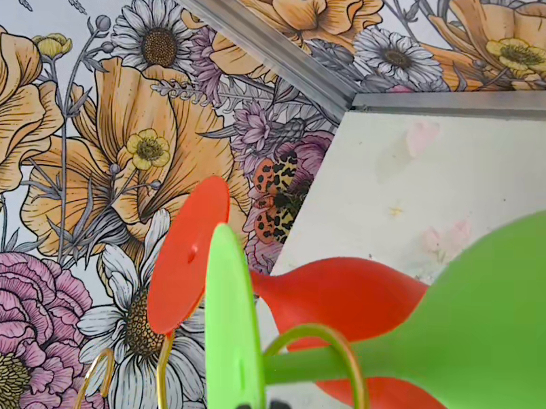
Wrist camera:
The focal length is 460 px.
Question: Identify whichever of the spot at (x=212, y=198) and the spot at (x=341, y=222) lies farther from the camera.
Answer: The spot at (x=341, y=222).

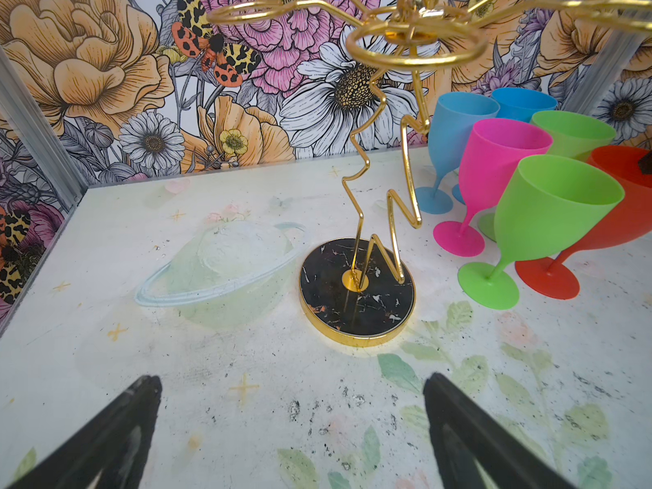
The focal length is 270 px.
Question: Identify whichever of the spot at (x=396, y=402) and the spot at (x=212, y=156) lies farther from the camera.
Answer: The spot at (x=212, y=156).

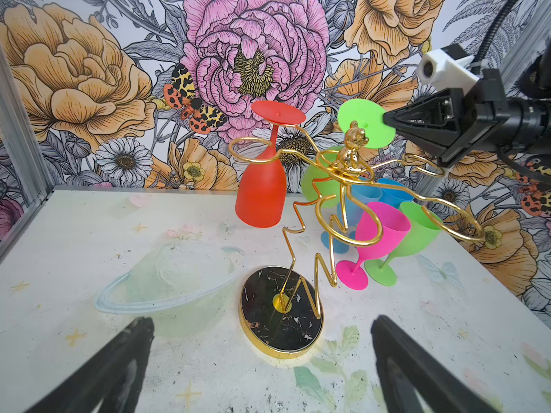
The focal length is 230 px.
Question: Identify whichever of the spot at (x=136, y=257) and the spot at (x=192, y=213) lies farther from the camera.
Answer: The spot at (x=192, y=213).

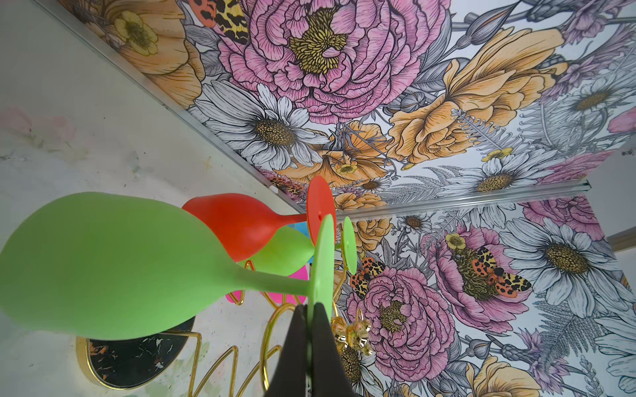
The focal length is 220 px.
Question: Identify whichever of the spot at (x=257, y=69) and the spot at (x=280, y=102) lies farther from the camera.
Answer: The spot at (x=280, y=102).

